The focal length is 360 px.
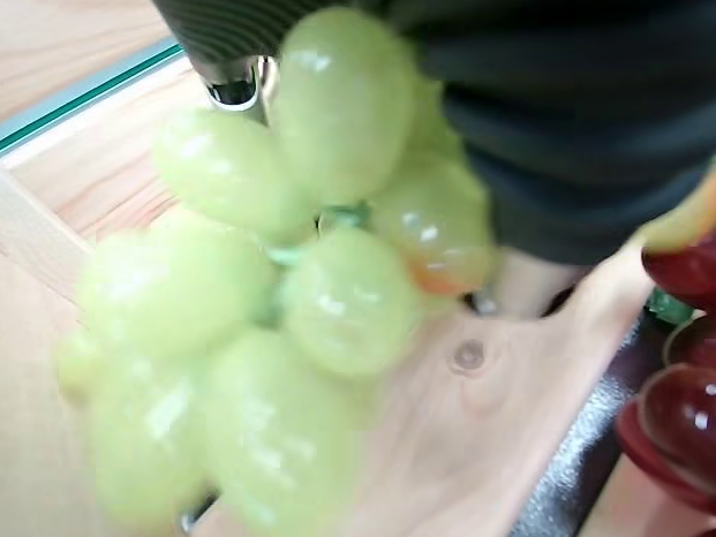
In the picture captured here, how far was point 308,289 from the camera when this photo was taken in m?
0.082

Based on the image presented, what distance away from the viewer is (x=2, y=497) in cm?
6.7

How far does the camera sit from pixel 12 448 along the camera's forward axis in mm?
77

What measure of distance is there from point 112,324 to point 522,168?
0.323 ft

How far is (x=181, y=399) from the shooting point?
0.086 meters

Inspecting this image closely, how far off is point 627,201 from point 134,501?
0.383 ft

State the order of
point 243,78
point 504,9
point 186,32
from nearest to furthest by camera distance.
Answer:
point 504,9 < point 186,32 < point 243,78

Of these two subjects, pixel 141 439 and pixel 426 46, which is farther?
pixel 141 439

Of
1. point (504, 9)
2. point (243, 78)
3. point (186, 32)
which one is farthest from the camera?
point (243, 78)

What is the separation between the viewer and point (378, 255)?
0.270 ft

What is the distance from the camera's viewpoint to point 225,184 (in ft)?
0.261

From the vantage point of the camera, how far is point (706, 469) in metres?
0.070

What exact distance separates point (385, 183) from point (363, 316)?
0.030m

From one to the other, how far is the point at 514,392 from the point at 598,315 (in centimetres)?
4.2

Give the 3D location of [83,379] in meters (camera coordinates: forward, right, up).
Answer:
(0.106, -0.080, -0.033)

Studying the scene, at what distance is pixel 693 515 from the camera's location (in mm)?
92

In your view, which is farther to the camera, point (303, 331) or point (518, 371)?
point (518, 371)

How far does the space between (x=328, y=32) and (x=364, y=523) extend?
0.370ft

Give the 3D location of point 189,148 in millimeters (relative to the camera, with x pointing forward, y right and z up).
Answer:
(79, -36, 26)

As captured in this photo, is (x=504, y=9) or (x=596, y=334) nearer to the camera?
(x=504, y=9)

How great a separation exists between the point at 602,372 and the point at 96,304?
0.149 m

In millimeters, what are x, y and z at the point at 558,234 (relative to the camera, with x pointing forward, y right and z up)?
(61, 34, 6)

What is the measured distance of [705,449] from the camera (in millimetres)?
69
